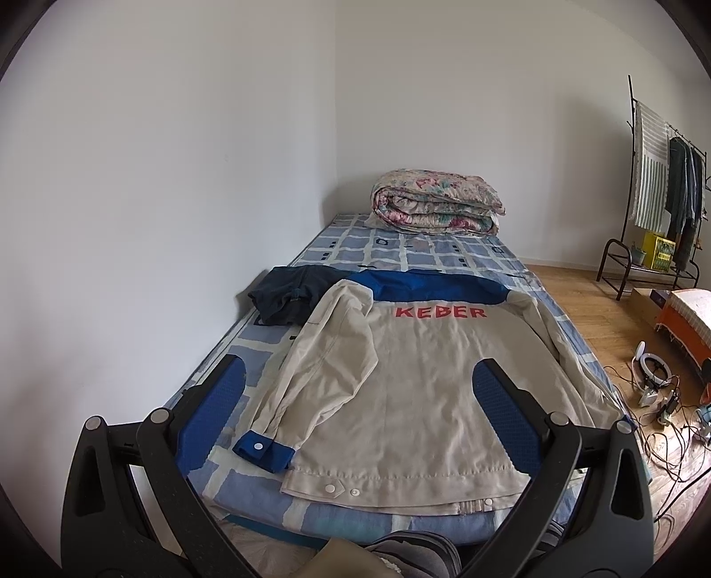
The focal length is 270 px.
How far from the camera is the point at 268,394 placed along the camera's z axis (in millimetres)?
492

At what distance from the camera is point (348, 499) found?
307 mm

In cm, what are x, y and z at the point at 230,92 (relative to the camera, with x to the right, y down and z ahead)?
(-35.0, -51.3, 55.1)

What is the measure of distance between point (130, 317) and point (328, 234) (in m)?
1.191

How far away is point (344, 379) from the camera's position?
0.534m

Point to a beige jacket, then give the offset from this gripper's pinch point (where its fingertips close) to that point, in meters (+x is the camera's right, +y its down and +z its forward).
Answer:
(422, 391), offset (0.127, 0.185, 0.370)

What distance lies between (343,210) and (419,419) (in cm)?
177.7

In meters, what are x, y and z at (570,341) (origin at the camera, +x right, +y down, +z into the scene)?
(0.607, 0.174, 0.595)

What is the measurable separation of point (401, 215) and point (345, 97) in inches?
40.51

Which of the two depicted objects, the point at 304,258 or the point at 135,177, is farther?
the point at 304,258

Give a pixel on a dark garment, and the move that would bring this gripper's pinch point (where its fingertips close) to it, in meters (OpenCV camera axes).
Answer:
(289, 291), offset (-0.190, -0.005, 0.604)

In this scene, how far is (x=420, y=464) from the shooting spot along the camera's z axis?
0.351 m

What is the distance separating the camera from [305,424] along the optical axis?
421mm

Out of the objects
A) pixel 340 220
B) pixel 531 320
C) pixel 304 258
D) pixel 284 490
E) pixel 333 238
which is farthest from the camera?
pixel 340 220

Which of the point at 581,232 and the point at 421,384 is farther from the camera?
the point at 581,232

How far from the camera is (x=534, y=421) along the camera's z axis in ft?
0.225

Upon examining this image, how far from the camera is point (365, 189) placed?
1.929 meters

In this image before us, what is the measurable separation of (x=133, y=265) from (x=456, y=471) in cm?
64.3

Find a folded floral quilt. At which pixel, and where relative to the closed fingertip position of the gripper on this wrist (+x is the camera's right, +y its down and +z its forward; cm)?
[438,202], offset (43.0, -45.7, 126.8)

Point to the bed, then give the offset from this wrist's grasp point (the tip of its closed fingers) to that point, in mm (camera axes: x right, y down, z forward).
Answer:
[391, 254], offset (144, -153, 1063)

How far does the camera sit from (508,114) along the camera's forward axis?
4.912 feet
